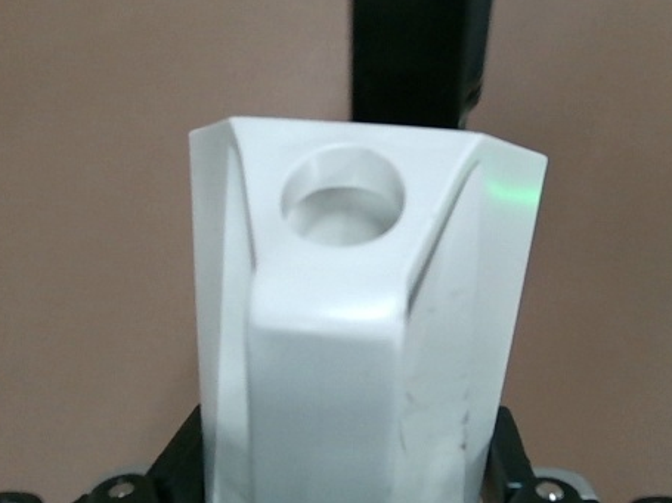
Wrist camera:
depth from camera for the cup @ <353, 362>
4.5in
Could you estimate how far pixel <175, 61> is from the camera?
21.4in
If you measured from the camera, would pixel <482, 266> or pixel <242, 83> be closer?
pixel <482, 266>
How far apart, point to point, are the cup @ <353, 362> and pixel <398, 191>?
1.6in
